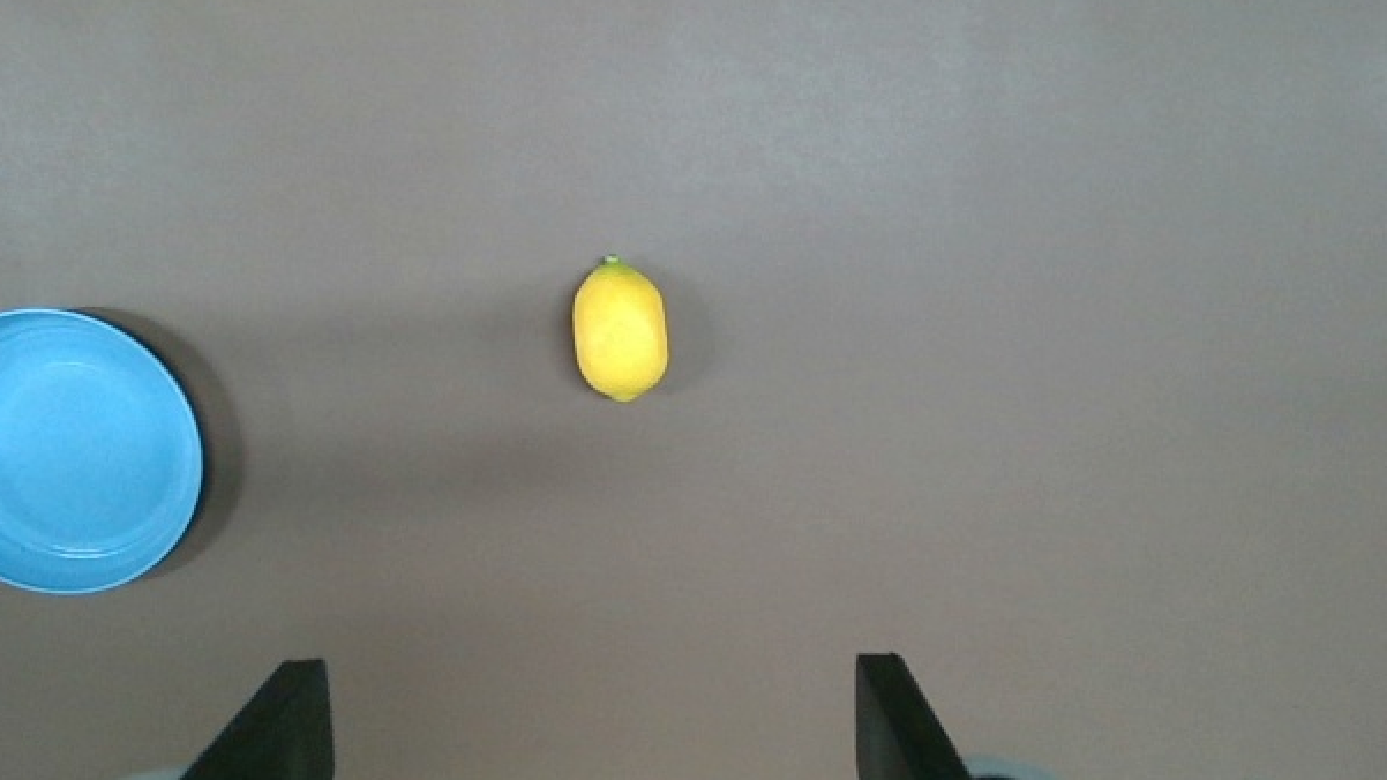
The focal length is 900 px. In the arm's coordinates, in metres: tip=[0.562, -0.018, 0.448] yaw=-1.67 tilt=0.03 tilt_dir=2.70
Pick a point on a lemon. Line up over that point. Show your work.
Lemon: at (619, 328)
Going straight down, the gripper lands at: (637, 346)
Error right in the image ≈ -0.011 m
Error up in the image ≈ 0.011 m
Image right, in the arm's axes = (cos(yaw), sin(yaw)) = (cos(-1.67), sin(-1.67)) = (-0.099, -0.995)
Image up, in the arm's axes = (-sin(yaw), cos(yaw)) = (0.995, -0.099)
Move = error right × image right + error up × image up = -0.011 × (-0.099, -0.995) + 0.011 × (0.995, -0.099) = (0.012, 0.010) m
Target = tip + move = (0.562, -0.018) + (0.012, 0.010) = (0.574, -0.008) m
Length of the move = √(0.012² + 0.010²) = 0.016 m
Already lined up (within 0.02 m)? 0.016 < 0.02, so yes
